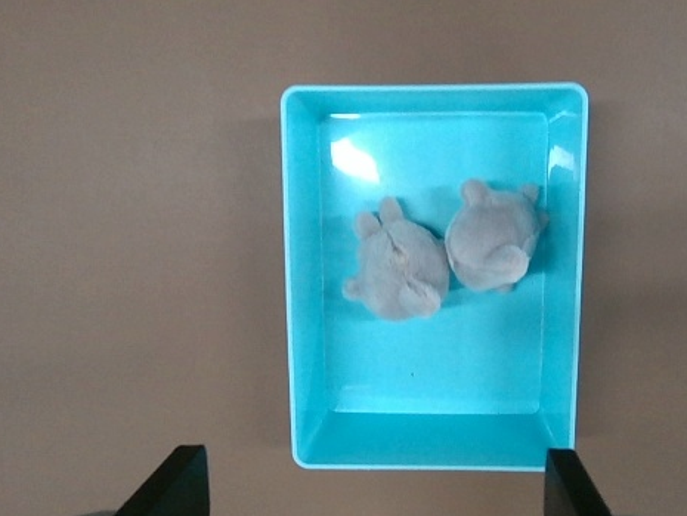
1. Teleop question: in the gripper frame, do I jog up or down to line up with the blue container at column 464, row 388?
Down.
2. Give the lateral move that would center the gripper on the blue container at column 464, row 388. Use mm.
Right: 63mm.
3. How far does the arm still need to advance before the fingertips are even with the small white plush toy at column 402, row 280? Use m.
0.337m.
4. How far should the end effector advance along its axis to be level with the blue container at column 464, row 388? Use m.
0.416m.
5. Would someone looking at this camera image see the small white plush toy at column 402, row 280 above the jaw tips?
Yes.
